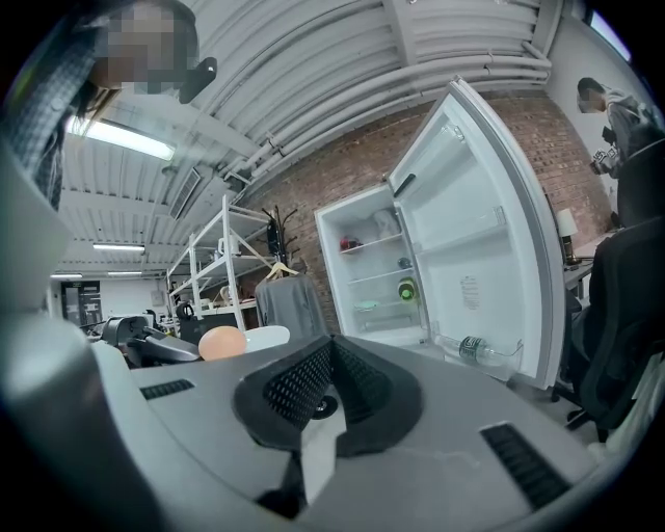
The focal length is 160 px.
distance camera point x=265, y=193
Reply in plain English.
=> Approximately 1.882 metres.
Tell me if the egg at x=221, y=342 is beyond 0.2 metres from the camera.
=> no
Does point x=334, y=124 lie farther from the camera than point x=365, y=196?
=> yes
